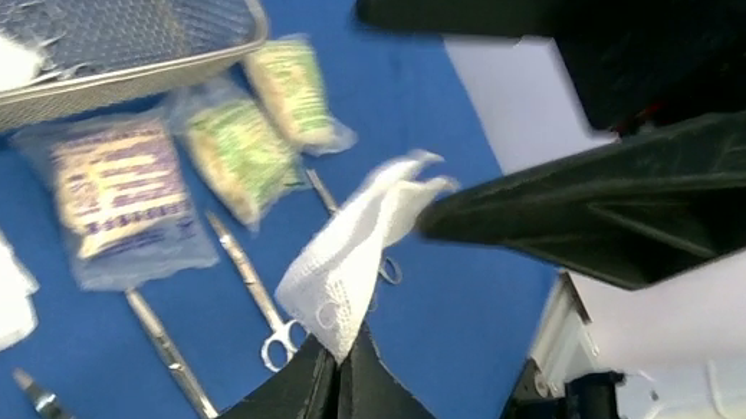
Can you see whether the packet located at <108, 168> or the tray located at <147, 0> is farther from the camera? the tray
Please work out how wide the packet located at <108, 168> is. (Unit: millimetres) approx. 80 mm
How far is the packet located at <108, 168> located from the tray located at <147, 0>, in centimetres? approx. 16.5 cm
